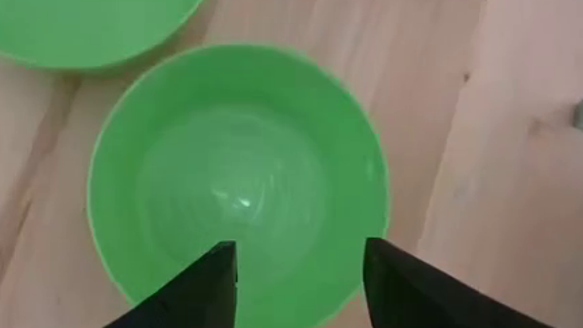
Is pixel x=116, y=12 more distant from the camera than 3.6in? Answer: yes
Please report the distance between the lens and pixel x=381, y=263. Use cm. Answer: Its depth is about 9.4cm.
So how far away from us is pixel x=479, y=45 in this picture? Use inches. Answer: Close to 10.1in.
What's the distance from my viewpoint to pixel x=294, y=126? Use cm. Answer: It's roughly 21.1cm from the lens.
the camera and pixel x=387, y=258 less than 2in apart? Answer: no
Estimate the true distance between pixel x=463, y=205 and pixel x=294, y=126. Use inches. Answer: Best guess: 4.1in.
